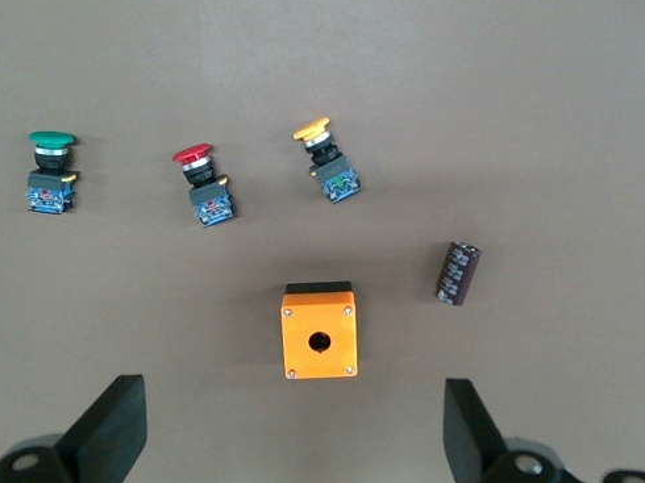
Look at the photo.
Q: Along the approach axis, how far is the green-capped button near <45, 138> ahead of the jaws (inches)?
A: Estimated 13.5 in.
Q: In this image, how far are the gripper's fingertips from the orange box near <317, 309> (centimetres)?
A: Around 33.0 cm to the orange box near <317, 309>.
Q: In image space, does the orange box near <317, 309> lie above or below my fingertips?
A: In the image, the orange box near <317, 309> is above the fingertips.
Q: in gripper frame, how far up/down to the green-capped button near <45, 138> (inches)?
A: Move 3.4 in up.
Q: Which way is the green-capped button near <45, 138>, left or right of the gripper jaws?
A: That's left.
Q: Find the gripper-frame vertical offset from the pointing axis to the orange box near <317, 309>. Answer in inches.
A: Move the gripper 3.1 in down.
